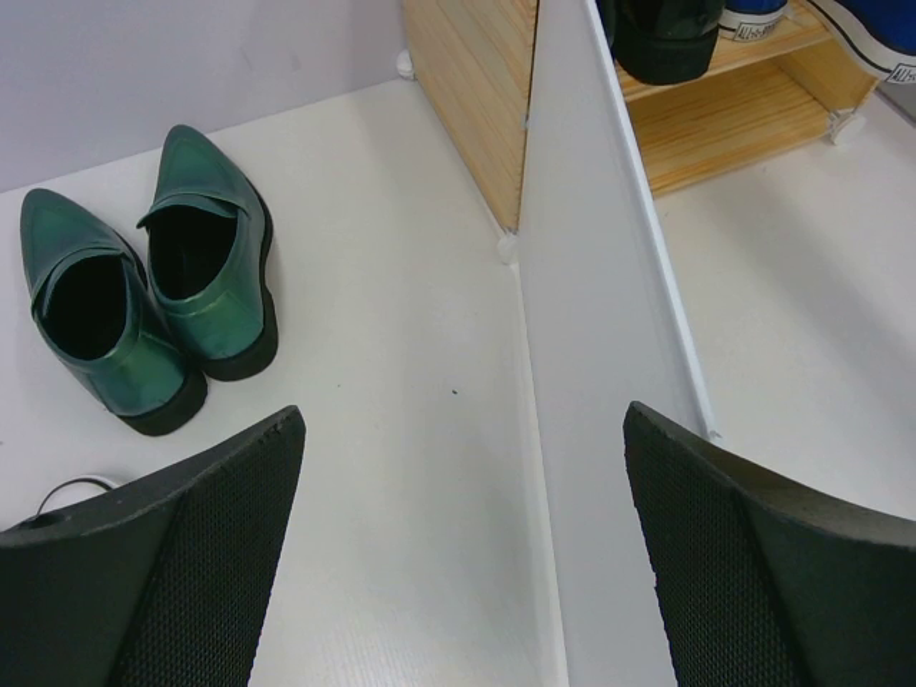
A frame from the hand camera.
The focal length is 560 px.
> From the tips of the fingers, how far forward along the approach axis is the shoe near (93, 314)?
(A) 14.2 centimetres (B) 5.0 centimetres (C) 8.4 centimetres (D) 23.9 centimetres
(D)
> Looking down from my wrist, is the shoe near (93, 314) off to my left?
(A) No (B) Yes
(B)
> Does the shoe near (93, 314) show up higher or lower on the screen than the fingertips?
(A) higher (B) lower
(A)
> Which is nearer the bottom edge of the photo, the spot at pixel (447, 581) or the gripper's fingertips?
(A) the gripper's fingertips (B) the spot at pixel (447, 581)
(B)
